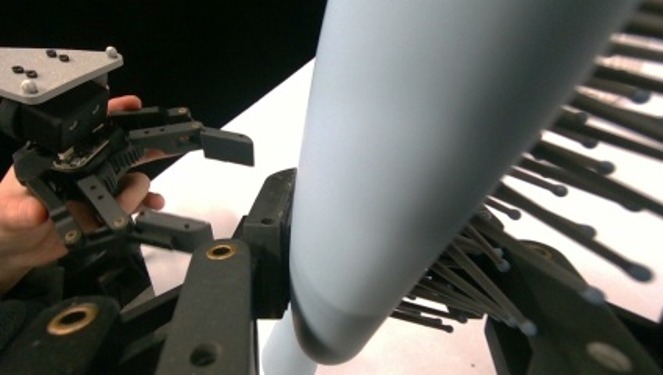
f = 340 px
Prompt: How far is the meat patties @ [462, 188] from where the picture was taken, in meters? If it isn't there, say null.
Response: null

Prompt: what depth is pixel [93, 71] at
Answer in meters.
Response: 0.191 m.

